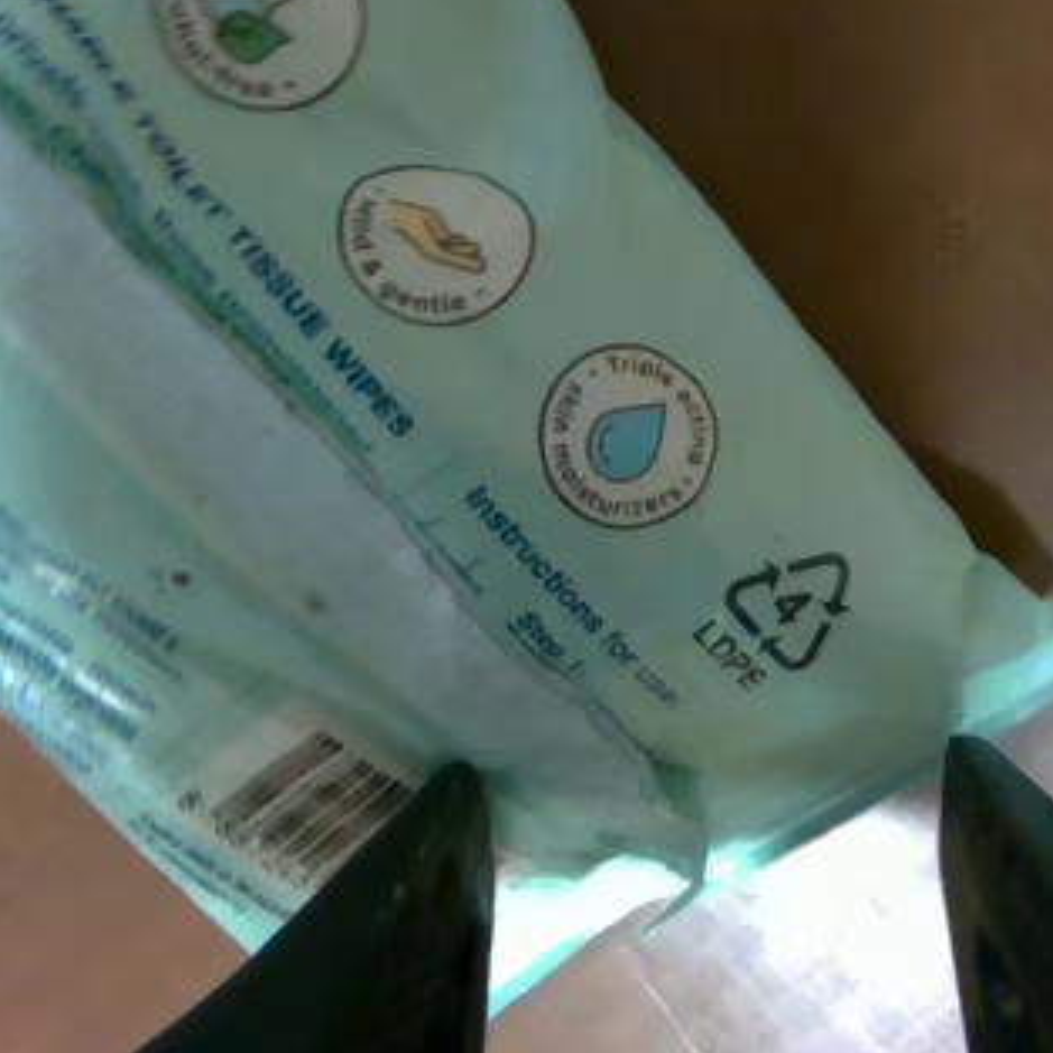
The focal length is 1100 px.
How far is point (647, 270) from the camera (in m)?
0.084
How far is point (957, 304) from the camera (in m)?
0.095
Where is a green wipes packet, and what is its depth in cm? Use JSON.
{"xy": [257, 31], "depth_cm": 7.6}
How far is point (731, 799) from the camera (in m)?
0.095
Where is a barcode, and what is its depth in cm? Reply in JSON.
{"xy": [324, 795], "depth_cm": 9.1}
